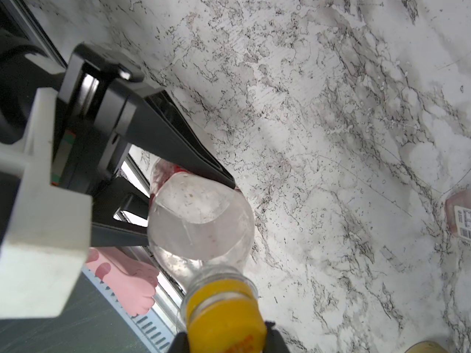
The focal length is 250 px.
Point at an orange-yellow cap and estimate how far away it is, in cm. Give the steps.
Pixel: (224, 337)
Endpoints: (188, 332), (263, 322)
Apparent span = √((263 − 188)² + (332 − 322)²) = 76 px
Actual span ≈ 2.6 cm
Distance from the camera = focal length × actual span ÷ apparent span = 250 × 2.6 ÷ 76 = 8.6 cm
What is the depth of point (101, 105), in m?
0.114
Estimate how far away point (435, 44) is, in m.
0.316
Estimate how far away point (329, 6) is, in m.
0.288
